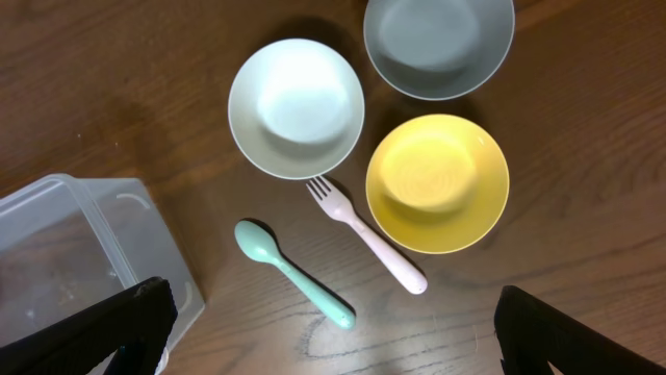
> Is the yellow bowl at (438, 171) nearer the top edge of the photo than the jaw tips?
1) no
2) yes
2
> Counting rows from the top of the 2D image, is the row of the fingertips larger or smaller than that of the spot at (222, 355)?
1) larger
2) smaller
2
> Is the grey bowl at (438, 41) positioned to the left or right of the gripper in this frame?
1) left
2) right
2
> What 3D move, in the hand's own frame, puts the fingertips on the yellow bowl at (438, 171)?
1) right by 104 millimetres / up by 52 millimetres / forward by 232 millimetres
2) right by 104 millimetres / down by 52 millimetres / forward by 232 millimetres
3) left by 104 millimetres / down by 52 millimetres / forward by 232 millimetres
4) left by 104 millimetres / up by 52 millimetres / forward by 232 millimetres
2
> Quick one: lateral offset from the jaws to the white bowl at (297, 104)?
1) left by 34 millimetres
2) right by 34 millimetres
1
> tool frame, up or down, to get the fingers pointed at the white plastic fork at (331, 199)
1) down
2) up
1
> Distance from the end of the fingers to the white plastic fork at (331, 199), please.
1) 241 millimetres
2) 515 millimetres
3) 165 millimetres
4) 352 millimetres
1
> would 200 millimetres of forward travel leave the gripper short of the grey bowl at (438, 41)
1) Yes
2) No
1
